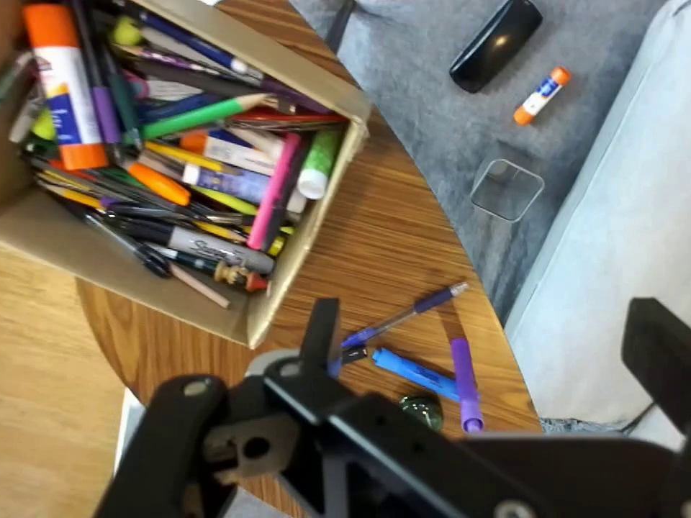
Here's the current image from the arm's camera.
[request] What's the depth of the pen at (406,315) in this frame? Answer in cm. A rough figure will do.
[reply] 52 centimeters
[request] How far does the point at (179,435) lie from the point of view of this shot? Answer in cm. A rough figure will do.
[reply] 10 centimeters
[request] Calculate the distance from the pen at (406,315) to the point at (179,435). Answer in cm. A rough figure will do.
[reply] 43 centimeters
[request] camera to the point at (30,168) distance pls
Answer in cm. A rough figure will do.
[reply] 46 centimeters
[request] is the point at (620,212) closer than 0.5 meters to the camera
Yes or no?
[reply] no
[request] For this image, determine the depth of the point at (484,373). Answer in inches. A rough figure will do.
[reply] 21 inches
